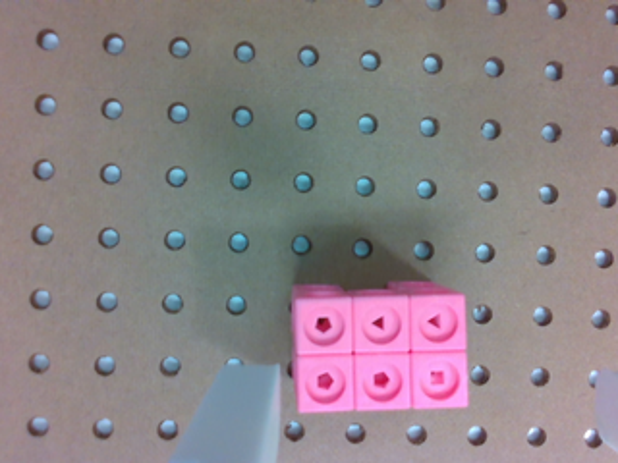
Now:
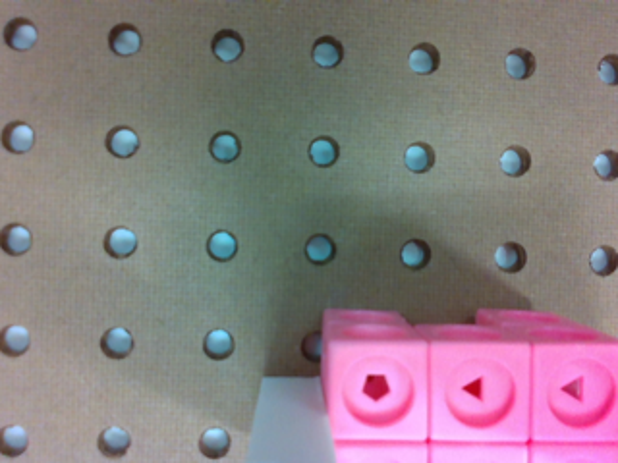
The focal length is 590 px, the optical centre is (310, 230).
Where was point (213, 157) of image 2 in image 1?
[233, 186]
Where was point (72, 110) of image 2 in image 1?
[145, 157]
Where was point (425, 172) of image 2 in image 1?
[369, 196]
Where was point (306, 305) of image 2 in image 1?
[292, 281]
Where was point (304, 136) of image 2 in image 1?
[291, 172]
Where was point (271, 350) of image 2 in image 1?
[269, 309]
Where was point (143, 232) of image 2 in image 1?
[189, 234]
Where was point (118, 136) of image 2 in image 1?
[173, 172]
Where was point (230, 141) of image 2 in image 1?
[244, 176]
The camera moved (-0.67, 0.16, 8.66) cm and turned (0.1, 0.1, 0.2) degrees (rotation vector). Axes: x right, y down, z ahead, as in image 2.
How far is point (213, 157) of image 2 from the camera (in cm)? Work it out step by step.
In image 1: (233, 186)
Lens distortion: small
Corrected for the turn = (233, 186) rotated by (-0.1, -0.1, -0.2) degrees = (232, 187)
Parallax in y = 187 - 157 = 30 px
Pixels from centre = 187 - 230 = -43 px
Depth = (focal length * move down - pixels from centre * move ahead) / parallax = (590 * 0.16 - (-43) * 8.66) / 30 = (94.4 - (-372.38)) / 30 = 466.78 / 30 = 15.6 cm
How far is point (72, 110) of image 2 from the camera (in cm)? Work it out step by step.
In image 1: (145, 157)
Lens distortion: small
Corrected for the turn = (145, 157) rotated by (-0.1, -0.1, -0.2) degrees = (144, 159)
Parallax in x = 144 - 72 = 72 px
Pixels from centre = 144 - 310 = -166 px
Depth = (focal length * move right - pixels from centre * move ahead) / parallax = (590 * (-0.67) - (-166) * 8.66) / 72 = (-395.3 - (-1437.56)) / 72 = 1042.26 / 72 = 14.5 cm
